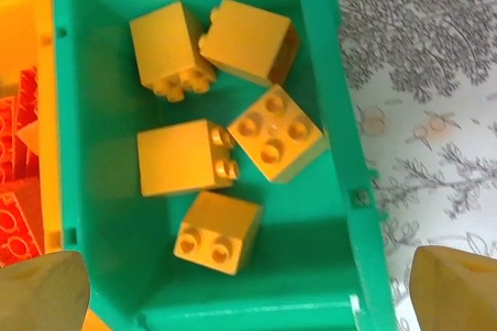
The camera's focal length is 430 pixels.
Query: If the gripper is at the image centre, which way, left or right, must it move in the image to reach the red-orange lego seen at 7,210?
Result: left
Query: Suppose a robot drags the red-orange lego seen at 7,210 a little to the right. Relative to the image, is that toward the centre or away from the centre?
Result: toward the centre
